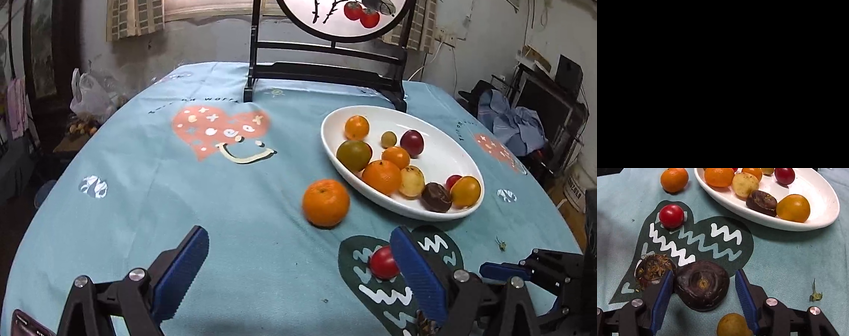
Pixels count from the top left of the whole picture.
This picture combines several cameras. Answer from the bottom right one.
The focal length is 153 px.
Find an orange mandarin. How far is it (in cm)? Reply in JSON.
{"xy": [674, 178], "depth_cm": 21.6}
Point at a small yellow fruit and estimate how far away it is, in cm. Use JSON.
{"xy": [733, 330], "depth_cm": 9.2}
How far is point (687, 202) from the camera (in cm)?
21.7
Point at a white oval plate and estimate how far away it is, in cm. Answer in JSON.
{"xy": [821, 189], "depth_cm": 22.1}
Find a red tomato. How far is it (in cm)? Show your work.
Location: (671, 216)
Opposite edges: (667, 205), (677, 228)
Apparent size = √((677 - 667)² + (228 - 205)²) = 25 px
Physical size ≈ 3.0 cm
Depth = focal length × physical size / apparent size = 153 × 3.0 / 25 = 18.4 cm
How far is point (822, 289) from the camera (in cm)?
12.0
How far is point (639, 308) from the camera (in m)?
0.069
